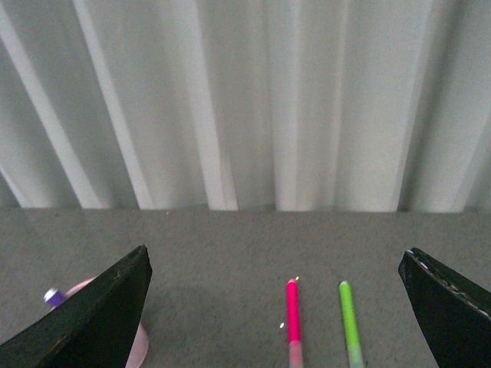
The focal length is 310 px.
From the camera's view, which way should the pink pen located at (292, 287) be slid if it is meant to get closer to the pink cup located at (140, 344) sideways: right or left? Left.
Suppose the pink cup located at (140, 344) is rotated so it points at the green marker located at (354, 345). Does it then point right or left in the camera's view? Right.
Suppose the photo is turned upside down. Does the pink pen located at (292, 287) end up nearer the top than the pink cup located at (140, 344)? No.
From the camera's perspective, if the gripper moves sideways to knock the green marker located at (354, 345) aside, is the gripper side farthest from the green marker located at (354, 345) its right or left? Left.
